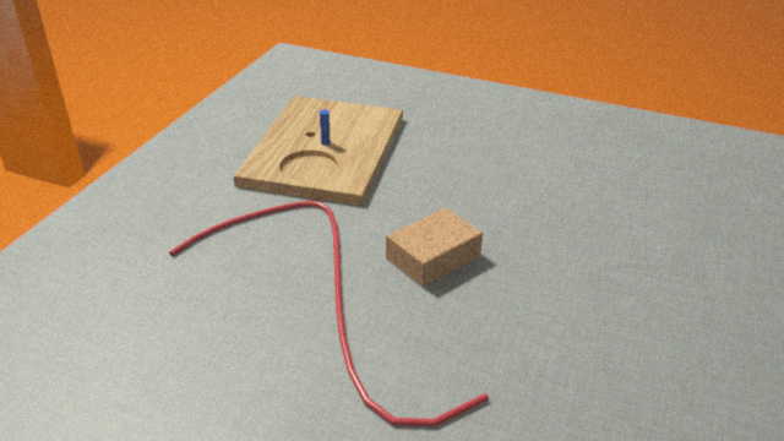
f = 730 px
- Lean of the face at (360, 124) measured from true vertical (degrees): 90
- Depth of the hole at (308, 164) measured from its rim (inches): 0.2
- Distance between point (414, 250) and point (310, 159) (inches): 6.4
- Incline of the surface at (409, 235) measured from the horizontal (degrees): 0
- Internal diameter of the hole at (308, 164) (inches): 1.9
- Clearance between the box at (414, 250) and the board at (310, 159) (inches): 2.4
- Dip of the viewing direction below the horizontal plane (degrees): 37
